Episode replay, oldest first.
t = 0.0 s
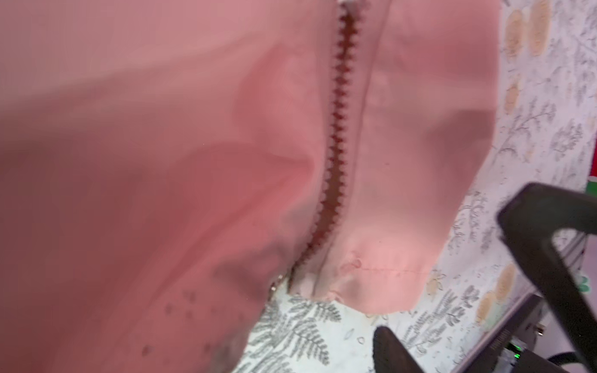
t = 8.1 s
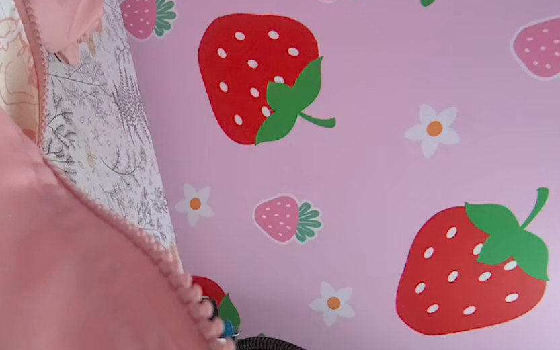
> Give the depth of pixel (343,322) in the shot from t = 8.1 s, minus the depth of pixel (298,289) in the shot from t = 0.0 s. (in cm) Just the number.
58.7
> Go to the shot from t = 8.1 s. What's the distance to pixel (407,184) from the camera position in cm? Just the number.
70.2
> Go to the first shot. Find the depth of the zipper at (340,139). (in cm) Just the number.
9.5
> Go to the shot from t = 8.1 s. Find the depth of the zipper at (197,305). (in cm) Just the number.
8.7
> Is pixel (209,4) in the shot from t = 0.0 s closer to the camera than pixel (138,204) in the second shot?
Yes
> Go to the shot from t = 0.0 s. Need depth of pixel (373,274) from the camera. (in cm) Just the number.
12.1
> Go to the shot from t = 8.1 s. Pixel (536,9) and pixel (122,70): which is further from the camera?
pixel (536,9)
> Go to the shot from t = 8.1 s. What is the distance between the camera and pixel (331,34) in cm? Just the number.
71.0
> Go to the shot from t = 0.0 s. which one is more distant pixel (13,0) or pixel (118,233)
pixel (118,233)
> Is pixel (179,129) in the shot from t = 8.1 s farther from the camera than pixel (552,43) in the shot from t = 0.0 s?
Yes
